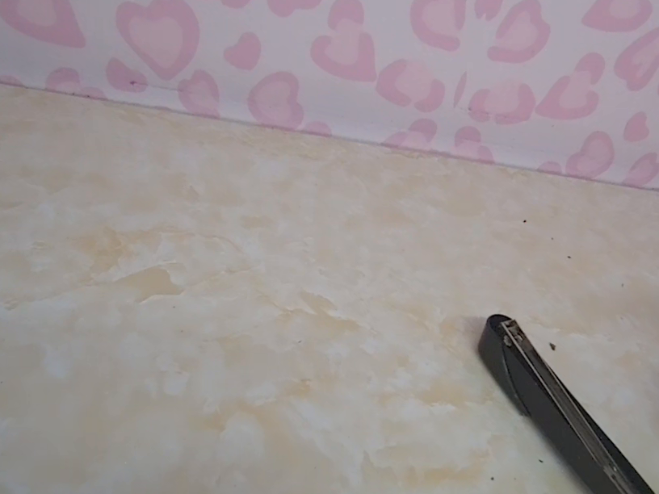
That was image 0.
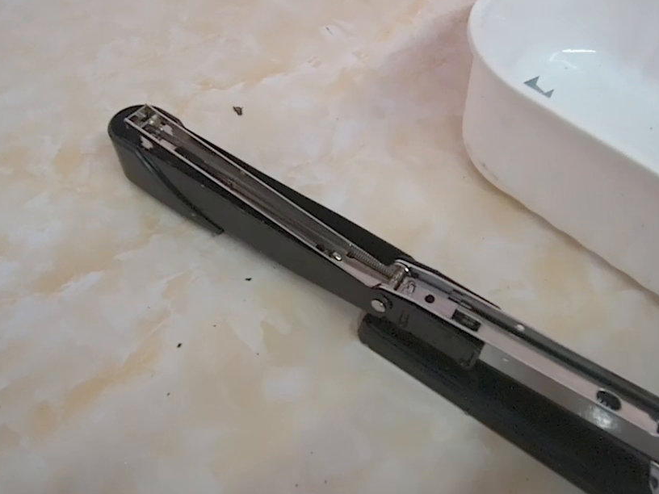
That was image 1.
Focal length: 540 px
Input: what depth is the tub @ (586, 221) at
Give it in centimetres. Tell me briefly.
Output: Estimated at 23.5 cm.
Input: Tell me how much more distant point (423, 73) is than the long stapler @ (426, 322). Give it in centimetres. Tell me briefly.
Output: Around 12.5 cm deeper.
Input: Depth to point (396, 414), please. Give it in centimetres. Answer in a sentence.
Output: It's roughly 20.5 cm from the lens.
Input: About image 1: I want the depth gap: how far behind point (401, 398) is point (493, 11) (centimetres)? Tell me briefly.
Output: Approximately 4.8 cm.
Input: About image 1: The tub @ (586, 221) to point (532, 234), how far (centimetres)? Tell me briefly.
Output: 2.8 cm or so.
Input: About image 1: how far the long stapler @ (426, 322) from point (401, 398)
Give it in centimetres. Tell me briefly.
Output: Roughly 3.2 cm in a straight line.
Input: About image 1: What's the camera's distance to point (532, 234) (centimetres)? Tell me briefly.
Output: 25.8 cm.
